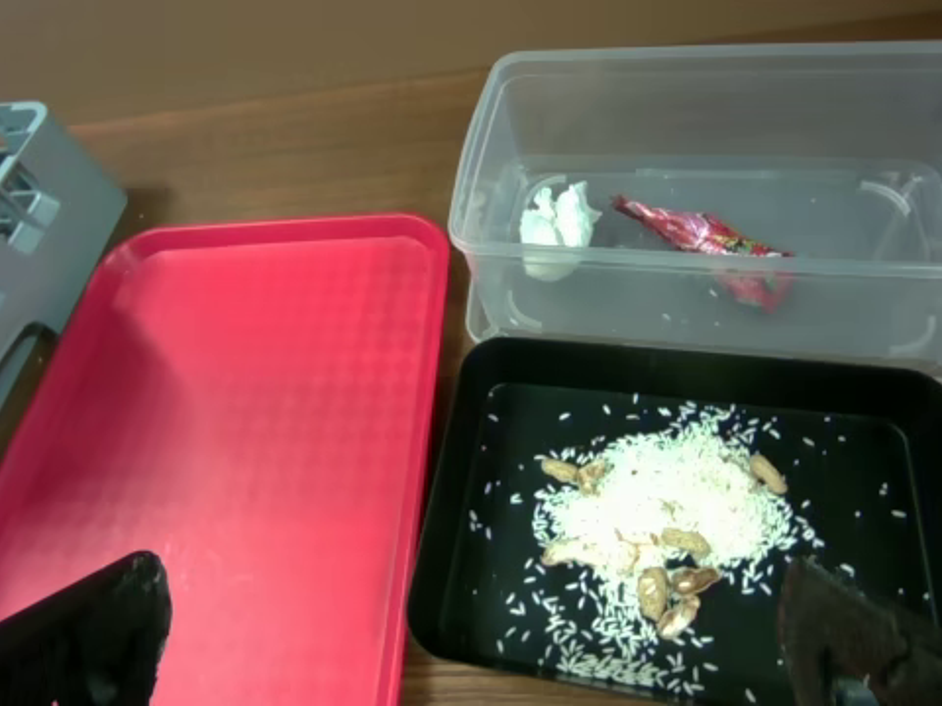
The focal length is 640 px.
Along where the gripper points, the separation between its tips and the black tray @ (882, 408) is 24.3 centimetres.
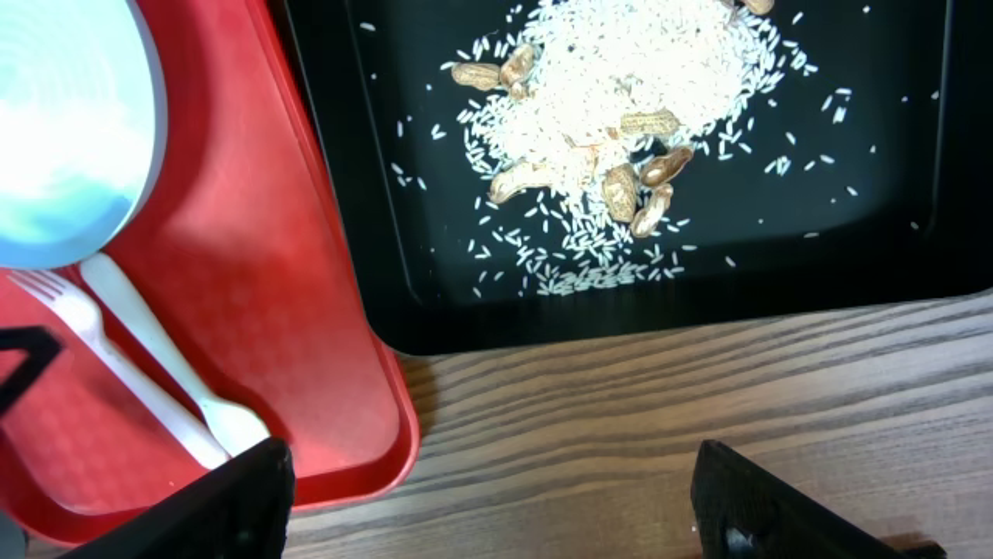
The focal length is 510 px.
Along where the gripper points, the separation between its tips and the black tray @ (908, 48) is 15.6 centimetres.
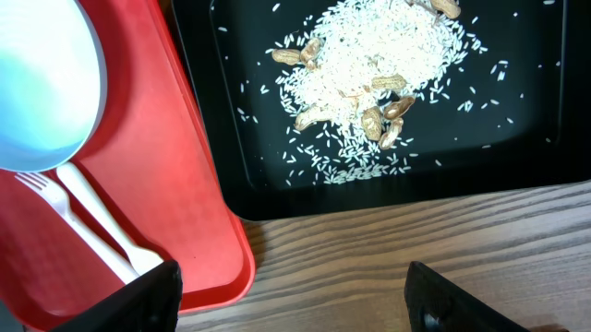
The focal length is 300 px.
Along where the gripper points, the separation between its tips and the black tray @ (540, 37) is 15.5 centimetres.
